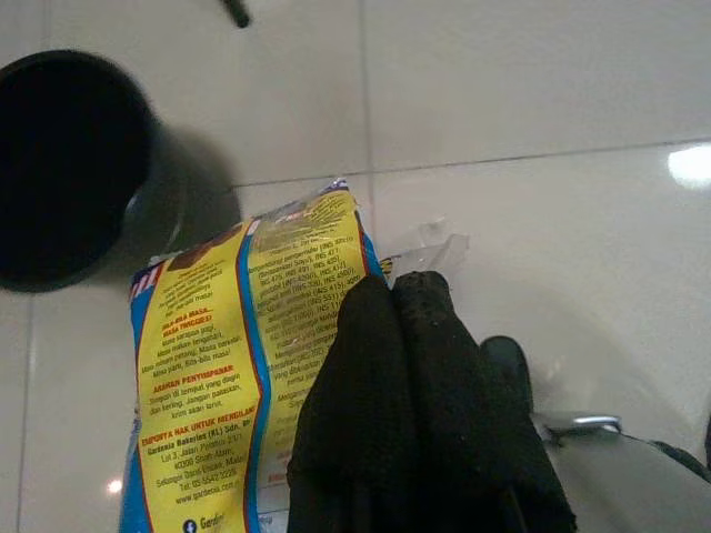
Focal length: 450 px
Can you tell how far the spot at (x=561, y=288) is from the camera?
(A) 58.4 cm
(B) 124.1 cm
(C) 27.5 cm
A
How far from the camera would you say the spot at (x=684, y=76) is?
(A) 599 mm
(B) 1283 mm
A
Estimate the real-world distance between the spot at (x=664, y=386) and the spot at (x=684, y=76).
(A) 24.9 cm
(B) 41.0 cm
B
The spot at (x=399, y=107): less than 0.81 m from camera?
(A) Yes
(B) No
A
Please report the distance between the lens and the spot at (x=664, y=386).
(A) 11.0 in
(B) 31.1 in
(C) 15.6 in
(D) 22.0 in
D
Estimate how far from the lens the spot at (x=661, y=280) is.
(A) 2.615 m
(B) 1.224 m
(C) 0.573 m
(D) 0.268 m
C
